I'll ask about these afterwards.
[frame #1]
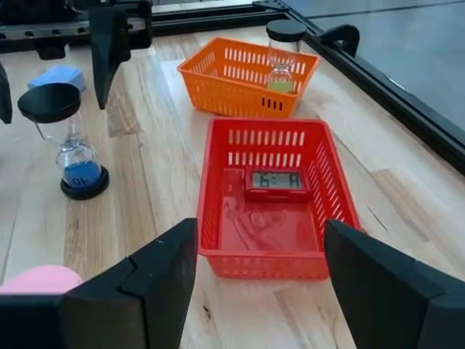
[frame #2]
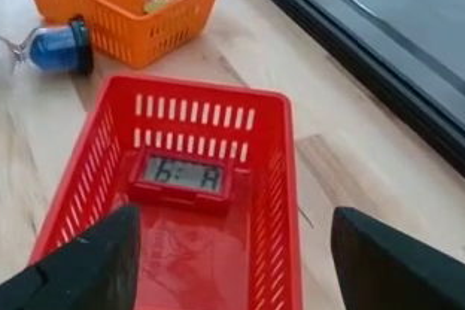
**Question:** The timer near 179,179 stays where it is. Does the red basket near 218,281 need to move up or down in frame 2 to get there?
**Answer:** up

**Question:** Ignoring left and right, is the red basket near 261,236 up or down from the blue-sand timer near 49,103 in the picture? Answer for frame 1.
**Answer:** down

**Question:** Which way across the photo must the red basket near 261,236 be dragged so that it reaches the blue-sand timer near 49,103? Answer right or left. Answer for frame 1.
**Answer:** left

